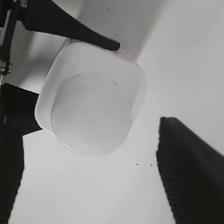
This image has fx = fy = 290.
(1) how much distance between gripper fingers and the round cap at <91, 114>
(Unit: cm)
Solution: 1.6 cm.
